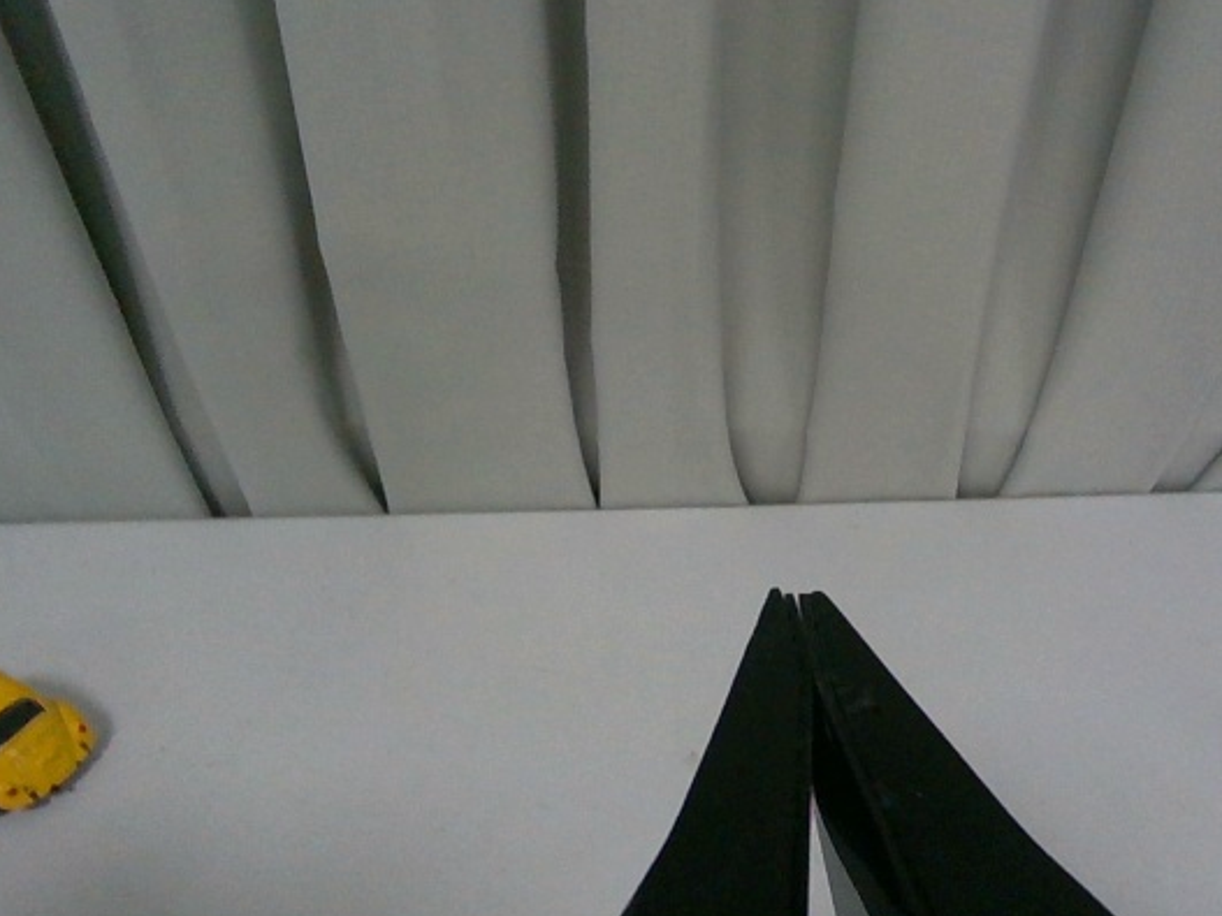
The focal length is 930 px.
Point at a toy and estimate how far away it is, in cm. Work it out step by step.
Position in the image: (17, 743)
Edge pixels: (18, 682), (18, 808)
Apparent size = 808 - 682 = 126 px
True size ≈ 5.2 cm
Depth = focal length × true size / apparent size = 930 × 5.2 / 126 = 38.4 cm
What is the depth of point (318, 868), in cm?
37.5
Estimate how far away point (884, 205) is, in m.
0.429
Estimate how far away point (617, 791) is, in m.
0.404
